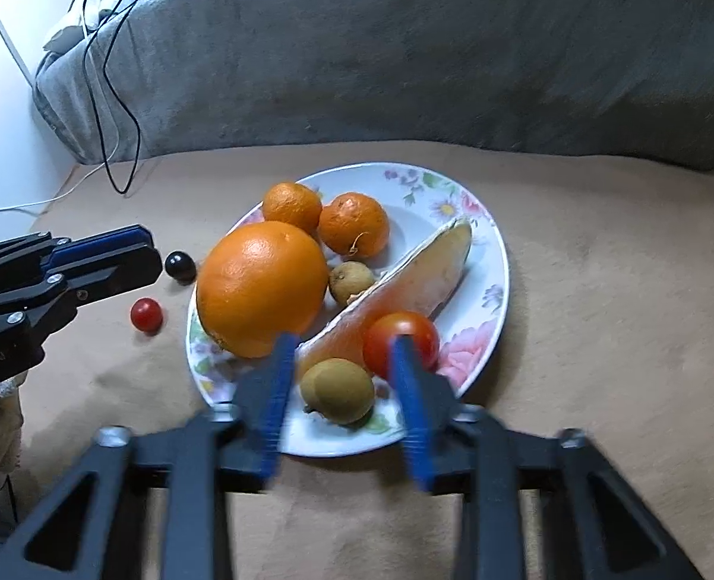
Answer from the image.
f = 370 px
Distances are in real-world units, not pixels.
| spatial distance point (80, 46) to point (101, 408) | 16 inches. |
| measured depth of point (501, 355) | 7 inches. |
| depth to point (80, 46) | 10 inches. |
| nearest to cam (point (96, 111)|point (101, 408)) | Point (101, 408). |
